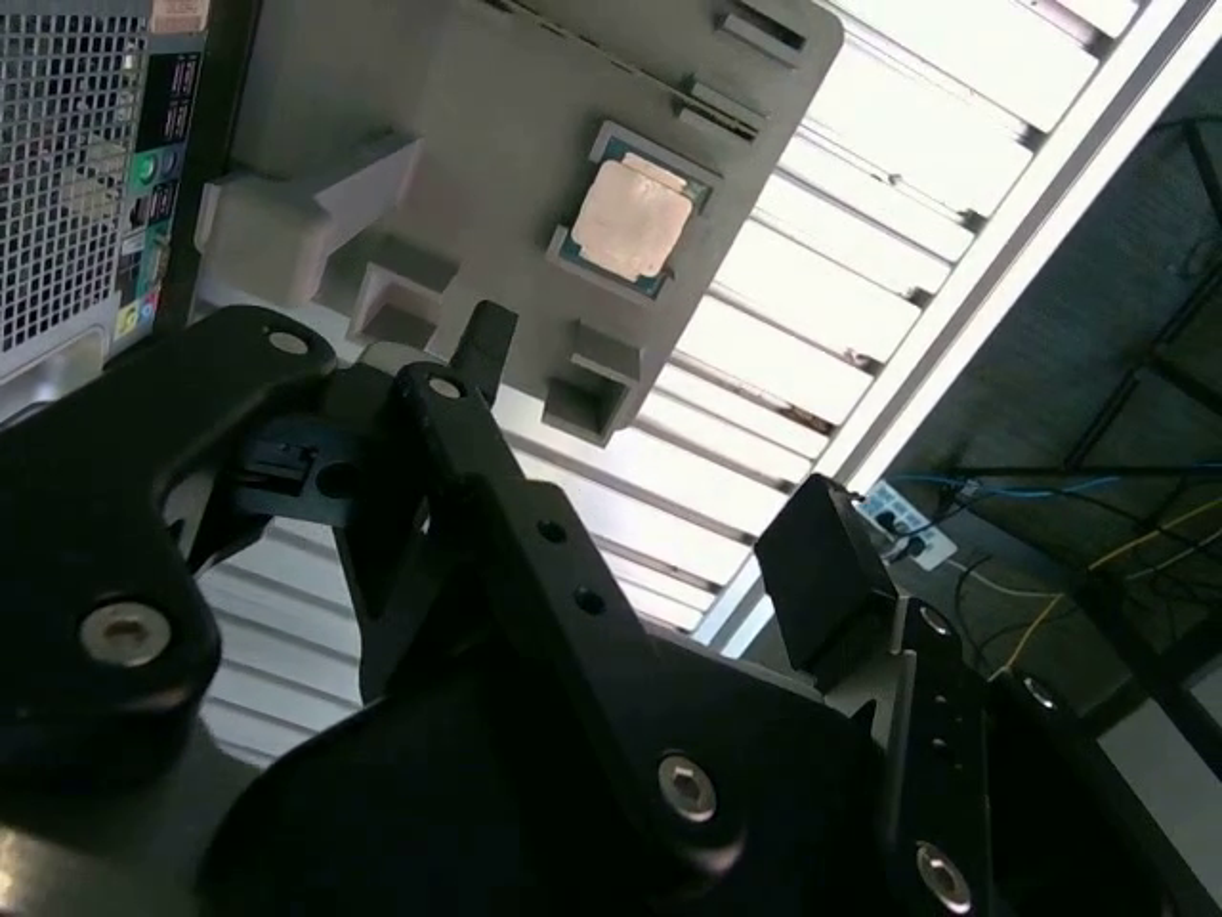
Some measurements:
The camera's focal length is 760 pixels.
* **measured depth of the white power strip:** 135.1cm
